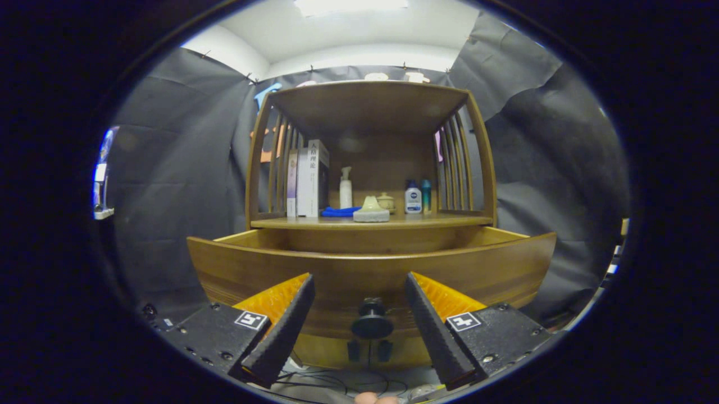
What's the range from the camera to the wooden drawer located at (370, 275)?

6.0 inches

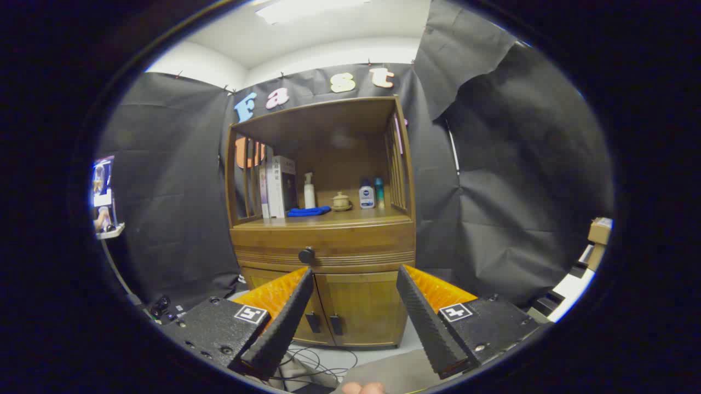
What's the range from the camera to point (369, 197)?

29.3 inches

